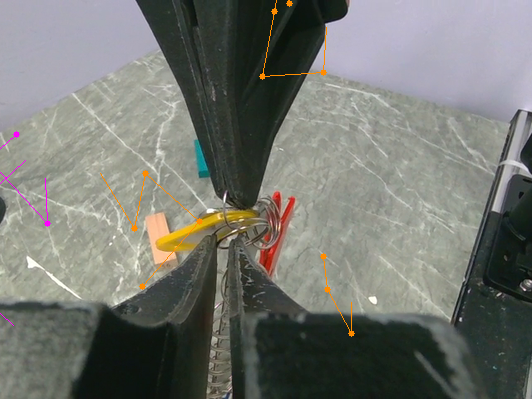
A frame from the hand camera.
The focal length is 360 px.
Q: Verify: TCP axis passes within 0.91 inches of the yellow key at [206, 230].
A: Yes.
